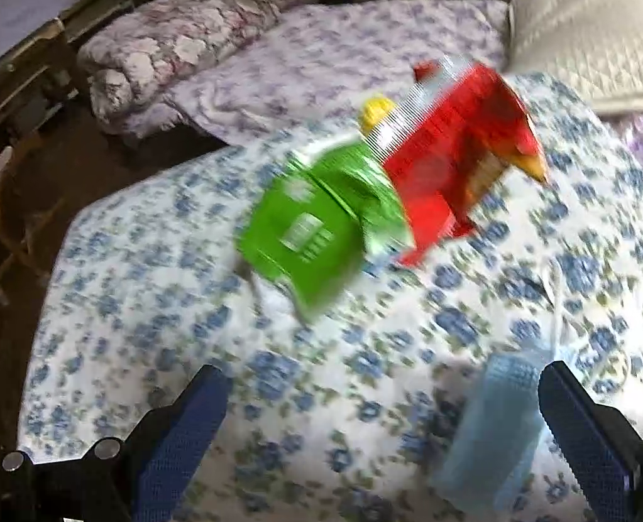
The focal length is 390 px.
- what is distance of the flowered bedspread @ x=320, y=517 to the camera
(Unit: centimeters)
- I'd estimate 13.8 centimeters.
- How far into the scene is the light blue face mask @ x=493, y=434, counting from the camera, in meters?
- Maybe 0.130 meters.
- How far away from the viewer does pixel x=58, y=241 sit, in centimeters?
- It's roughly 127.8 centimeters from the lens.
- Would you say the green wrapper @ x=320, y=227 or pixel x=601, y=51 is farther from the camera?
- pixel x=601, y=51
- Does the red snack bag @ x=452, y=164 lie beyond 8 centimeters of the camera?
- yes
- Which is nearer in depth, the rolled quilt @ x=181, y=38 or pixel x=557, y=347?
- Pixel x=557, y=347.
